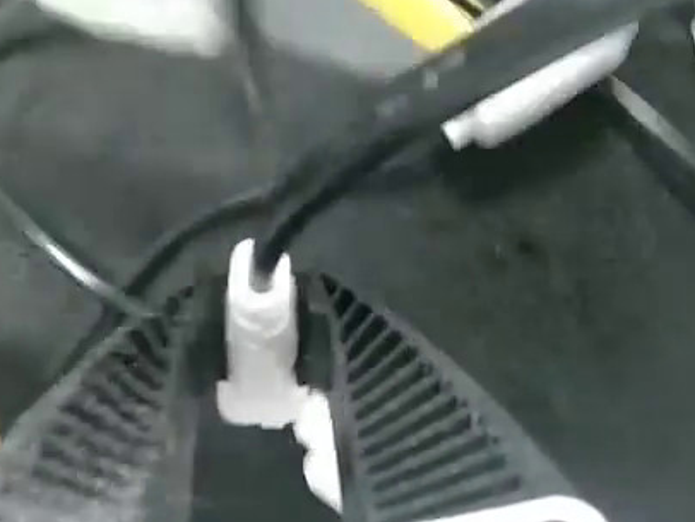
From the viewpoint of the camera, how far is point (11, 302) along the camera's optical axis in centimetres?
23.2

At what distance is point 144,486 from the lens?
0.087 m

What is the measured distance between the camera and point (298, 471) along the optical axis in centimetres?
21.0

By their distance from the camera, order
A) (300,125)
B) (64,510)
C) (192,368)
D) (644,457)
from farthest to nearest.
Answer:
(300,125) → (644,457) → (192,368) → (64,510)

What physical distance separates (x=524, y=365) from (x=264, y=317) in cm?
11.4

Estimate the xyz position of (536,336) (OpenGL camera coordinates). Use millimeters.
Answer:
(51, -20, -217)

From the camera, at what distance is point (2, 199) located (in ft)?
0.796

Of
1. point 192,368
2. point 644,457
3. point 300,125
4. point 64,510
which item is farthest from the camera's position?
point 300,125

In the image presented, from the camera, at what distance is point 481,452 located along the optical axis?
0.093 m

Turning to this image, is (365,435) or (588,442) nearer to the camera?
(365,435)

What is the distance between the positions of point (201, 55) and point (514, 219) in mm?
115

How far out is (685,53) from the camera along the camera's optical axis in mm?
239

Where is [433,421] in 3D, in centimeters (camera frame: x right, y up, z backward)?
(1.1, -2.0, -9.8)

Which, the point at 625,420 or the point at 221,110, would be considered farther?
the point at 221,110

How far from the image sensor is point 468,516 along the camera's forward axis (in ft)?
0.275

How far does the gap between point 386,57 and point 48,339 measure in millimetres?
140

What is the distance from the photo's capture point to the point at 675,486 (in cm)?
20.3

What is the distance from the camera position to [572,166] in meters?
0.231

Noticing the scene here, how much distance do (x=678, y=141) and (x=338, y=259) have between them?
0.106m

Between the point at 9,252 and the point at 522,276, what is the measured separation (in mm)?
154

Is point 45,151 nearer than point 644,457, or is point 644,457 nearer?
point 644,457

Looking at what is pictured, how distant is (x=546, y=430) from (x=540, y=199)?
0.065 metres

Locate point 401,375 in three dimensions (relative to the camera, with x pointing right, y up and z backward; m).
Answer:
(0.007, -0.015, -0.106)
